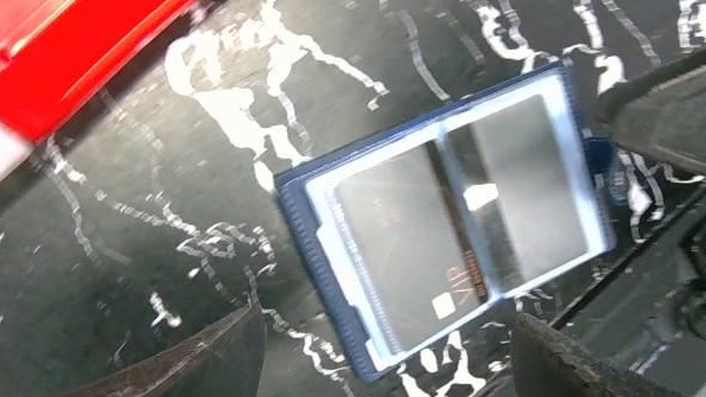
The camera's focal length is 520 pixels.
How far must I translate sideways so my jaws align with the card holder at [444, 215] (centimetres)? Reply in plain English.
Taken left-right from the claw, the card holder at [444, 215] is located 2.7 cm to the right.
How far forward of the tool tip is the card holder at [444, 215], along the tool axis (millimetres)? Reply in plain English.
In the gripper's forward direction, the gap from the tips to the card holder at [444, 215] measures 89 mm.
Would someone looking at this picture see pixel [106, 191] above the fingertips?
Yes.
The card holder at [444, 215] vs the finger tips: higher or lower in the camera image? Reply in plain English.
In the camera image, the card holder at [444, 215] appears higher than the finger tips.
